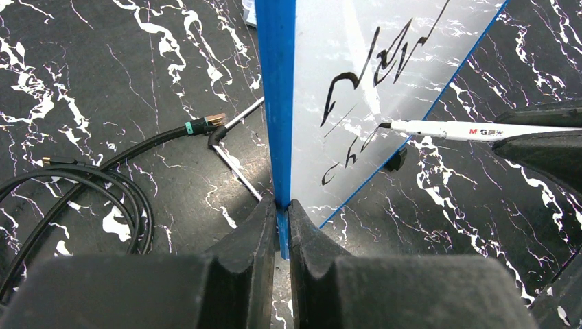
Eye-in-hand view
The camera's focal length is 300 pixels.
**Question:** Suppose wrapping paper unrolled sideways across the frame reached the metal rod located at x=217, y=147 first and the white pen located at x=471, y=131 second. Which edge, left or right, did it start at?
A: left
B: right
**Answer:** A

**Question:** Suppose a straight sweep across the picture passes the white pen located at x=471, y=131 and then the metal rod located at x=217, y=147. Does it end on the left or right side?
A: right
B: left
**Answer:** B

